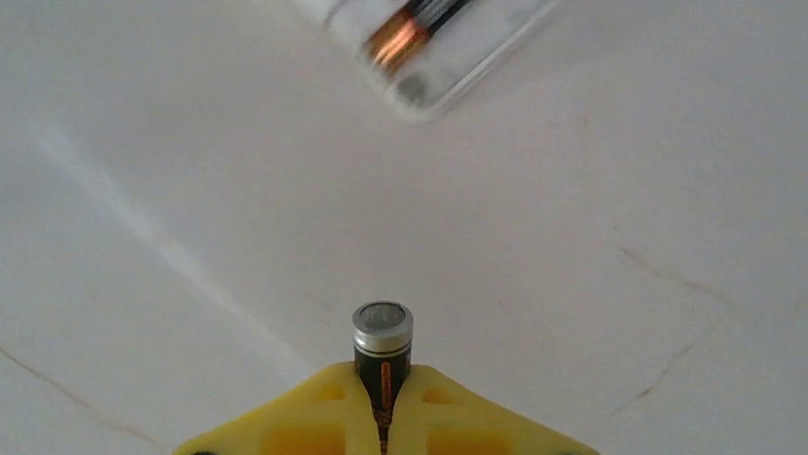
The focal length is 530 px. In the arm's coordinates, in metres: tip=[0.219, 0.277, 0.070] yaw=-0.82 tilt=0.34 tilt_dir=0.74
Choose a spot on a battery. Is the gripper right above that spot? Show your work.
Battery: at (383, 324)
Where the gripper would land: (384, 302)
Gap right in the image ≈ -0.001 m
Gap up in the image ≈ 0.018 m (measured parallel to the ground, though from here the point appears below the landing spot)
Image right, in the arm's axes = (cos(yaw), sin(yaw)) = (cos(-0.82), sin(-0.82)) = (0.682, -0.731)
Image up, in the arm's axes = (-sin(yaw), cos(yaw)) = (0.731, 0.682)
Move = gap right × image right + gap up × image up = -0.001 × (0.682, -0.731) + 0.018 × (0.731, 0.682) = (0.012, 0.013) m
New position = tip + move = (0.219, 0.277) + (0.012, 0.013) = (0.231, 0.290) m
Distance to move = √(0.012² + 0.013²) = 0.018 m
Lined up (within 0.02 m)? 0.018 < 0.02, so yes
